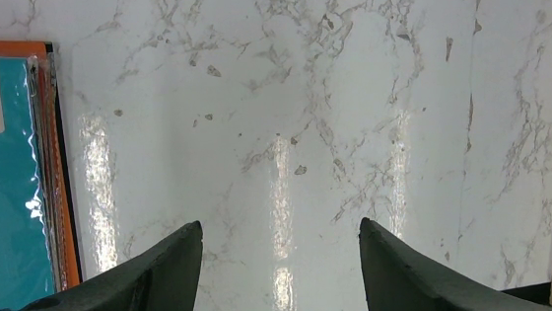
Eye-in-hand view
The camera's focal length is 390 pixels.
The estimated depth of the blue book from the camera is 9 in.
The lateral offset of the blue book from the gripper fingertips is 7 in to the left.
